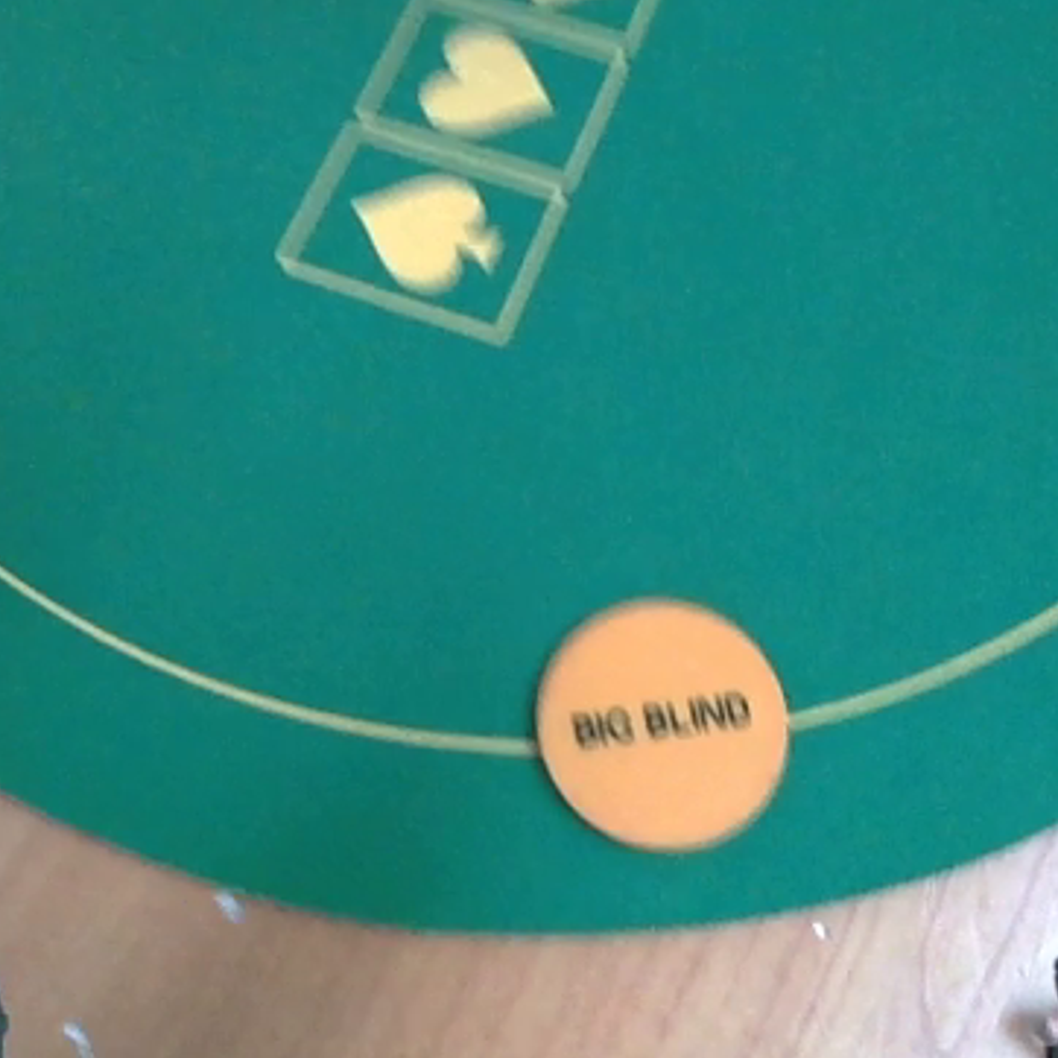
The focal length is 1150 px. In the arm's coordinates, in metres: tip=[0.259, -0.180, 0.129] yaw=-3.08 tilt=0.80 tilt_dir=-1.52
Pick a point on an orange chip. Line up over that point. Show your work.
Orange chip: at (661, 702)
Going straight down, the gripper lands at: (513, 1007)
Offset right in the image ≈ 0.029 m
Offset up in the image ≈ 0.056 m
Image right, in the arm's axes = (cos(yaw), sin(yaw)) = (cos(-3.08), sin(-3.08)) = (-0.998, -0.062)
Image up, in the arm's axes = (-sin(yaw), cos(yaw)) = (0.062, -0.998)
Move = offset right × image right + offset up × image up = 0.029 × (-0.998, -0.062) + 0.056 × (0.062, -0.998) = (-0.025, -0.058) m
New position = tip + move = (0.259, -0.180) + (-0.025, -0.058) = (0.234, -0.238) m
Distance to move = √((-0.025)² + (-0.058)²) = 0.063 m
Already lined up (within 0.02 m)? 0.063 ≥ 0.02, so no
